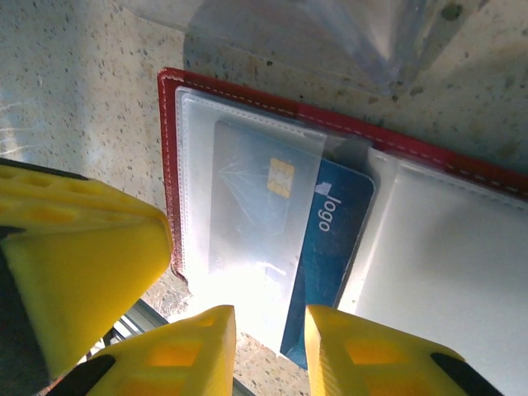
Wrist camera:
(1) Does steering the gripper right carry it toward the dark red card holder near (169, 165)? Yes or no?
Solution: no
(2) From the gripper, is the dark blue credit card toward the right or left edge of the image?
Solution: right
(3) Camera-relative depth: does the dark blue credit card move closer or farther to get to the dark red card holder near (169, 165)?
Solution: farther
